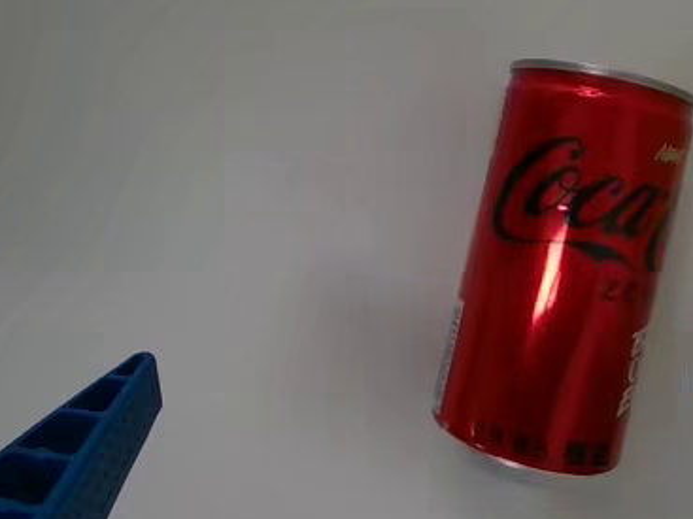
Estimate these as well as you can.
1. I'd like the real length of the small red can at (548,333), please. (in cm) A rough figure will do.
Probably 10 cm.
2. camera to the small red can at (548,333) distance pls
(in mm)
About 181 mm from the camera.
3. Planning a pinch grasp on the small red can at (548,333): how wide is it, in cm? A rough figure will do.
5 cm
